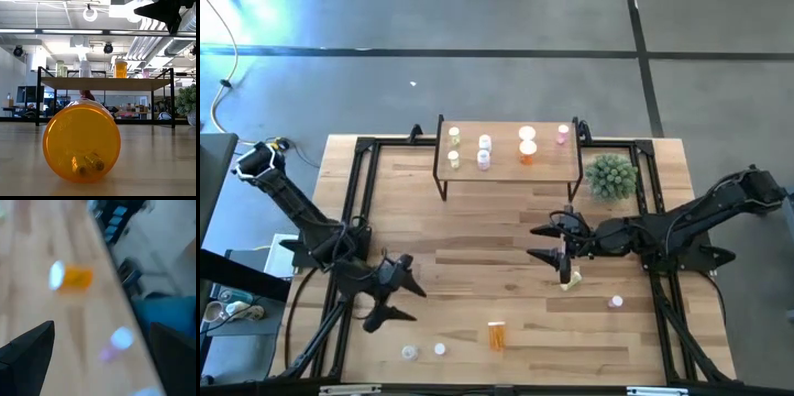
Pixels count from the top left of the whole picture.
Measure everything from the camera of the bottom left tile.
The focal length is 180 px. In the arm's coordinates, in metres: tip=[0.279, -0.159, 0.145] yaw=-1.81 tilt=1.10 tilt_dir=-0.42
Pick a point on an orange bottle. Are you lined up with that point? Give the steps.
Orange bottle: pixel (71, 277)
Spot straight below the gripper: (55, 392)
Offset right in the image ≈ -0.002 m
Offset up in the image ≈ 0.181 m
Image right, in the arm's axes = (cos(yaw), sin(yaw)) = (cos(-1.81), sin(-1.81)) = (-0.237, -0.972)
Image up, in the arm's axes = (-sin(yaw), cos(yaw)) = (0.972, -0.237)
Move = offset right * image right + offset up * image up = -0.002 * (-0.237, -0.972) + 0.181 * (0.972, -0.237) = (0.176, -0.041) m
New position = tip + move = (0.279, -0.159) + (0.176, -0.041) = (0.455, -0.200) m
Length of the move = sqrt(0.176^2 + (-0.041)^2) = 0.181 m
Lined up (within 0.02 m)? 0.181 >= 0.02, so no
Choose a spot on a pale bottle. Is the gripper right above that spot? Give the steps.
Pale bottle: pixel (117, 342)
Spot straight below the gripper: (55, 392)
Offset right in the image ≈ 0.062 m
Offset up in the image ≈ 0.052 m
Image right, in the arm's axes = (cos(yaw), sin(yaw)) = (cos(-1.81), sin(-1.81)) = (-0.237, -0.972)
Image up, in the arm's axes = (-sin(yaw), cos(yaw)) = (0.972, -0.237)
Move = offset right * image right + offset up * image up = 0.062 * (-0.237, -0.972) + 0.052 * (0.972, -0.237) = (0.036, -0.073) m
New position = tip + move = (0.279, -0.159) + (0.036, -0.073) = (0.315, -0.232) m
Length of the move = sqrt(0.036^2 + (-0.073)^2) = 0.081 m
Lined up (within 0.02 m)? 0.081 >= 0.02, so no
